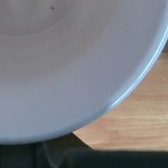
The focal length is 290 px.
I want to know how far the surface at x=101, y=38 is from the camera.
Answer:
approximately 95 millimeters
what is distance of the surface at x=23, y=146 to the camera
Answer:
approximately 90 millimeters
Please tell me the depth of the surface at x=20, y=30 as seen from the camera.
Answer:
approximately 139 millimeters
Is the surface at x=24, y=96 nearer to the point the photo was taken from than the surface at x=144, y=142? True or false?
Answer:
true
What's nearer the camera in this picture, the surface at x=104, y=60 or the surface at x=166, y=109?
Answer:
the surface at x=104, y=60
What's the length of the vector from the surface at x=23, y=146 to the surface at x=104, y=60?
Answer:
approximately 37 millimeters
